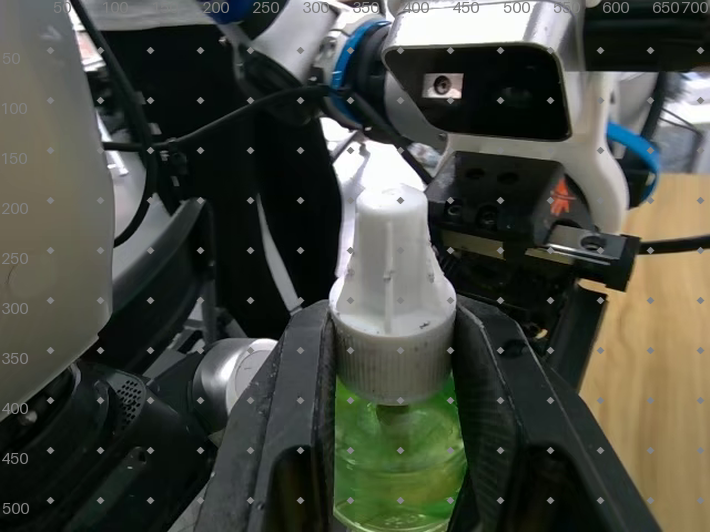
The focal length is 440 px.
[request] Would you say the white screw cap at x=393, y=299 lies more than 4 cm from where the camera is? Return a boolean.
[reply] true
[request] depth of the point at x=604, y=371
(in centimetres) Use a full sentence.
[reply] The camera sees the point at x=604, y=371 at a depth of 29.5 cm.
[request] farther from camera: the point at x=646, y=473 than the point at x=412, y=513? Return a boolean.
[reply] true
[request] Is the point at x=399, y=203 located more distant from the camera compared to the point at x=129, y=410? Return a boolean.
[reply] false
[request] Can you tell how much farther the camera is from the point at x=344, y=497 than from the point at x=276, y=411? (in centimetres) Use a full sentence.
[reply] The camera's distance to the point at x=344, y=497 is greater than its distance to the point at x=276, y=411 by 4.4 cm.
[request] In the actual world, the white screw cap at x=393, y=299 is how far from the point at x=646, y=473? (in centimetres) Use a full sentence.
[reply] Taking depth into account, the white screw cap at x=393, y=299 and the point at x=646, y=473 are 24.3 cm apart.
